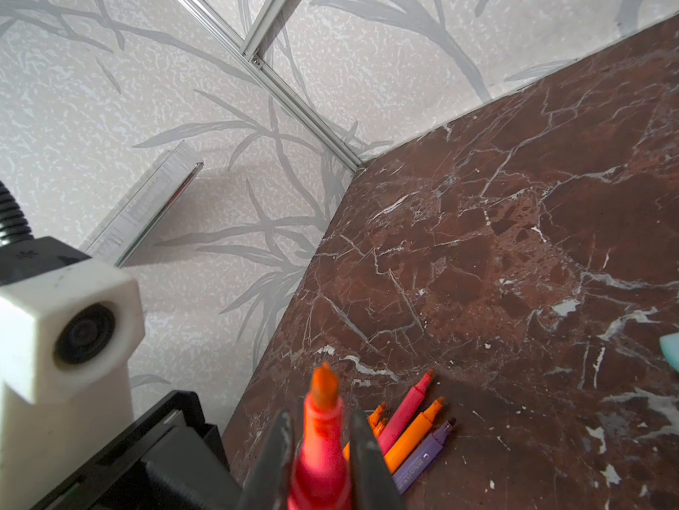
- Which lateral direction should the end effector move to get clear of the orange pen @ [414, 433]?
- Left.
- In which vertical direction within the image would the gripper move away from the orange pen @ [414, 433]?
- Up.
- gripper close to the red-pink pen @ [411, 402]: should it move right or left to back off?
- Left.
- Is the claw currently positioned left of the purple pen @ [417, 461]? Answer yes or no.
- Yes.
